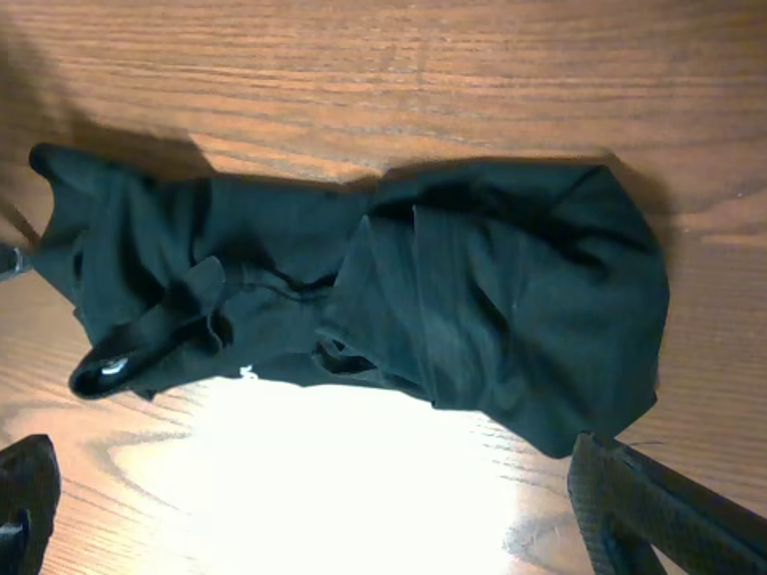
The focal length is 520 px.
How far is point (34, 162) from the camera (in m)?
0.372
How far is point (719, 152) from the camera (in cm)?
28.5
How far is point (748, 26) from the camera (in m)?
0.274
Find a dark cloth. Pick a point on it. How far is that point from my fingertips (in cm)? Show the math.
Where the fingertips would meet: at (308, 475), depth ≈ 9.5 cm
Dark cloth: at (459, 288), depth ≈ 28.8 cm
Ahead = object depth - fingertip depth = 28.8 - 9.5 = 19.3 cm
Right of the fingertips ≈ 8.3 cm
Down from the fingertips ≈ -3.3 cm
Distance = √(ahead² + right² + down²) = √(19.3² + 8.3² + (-3.3)²) = 21.3 cm
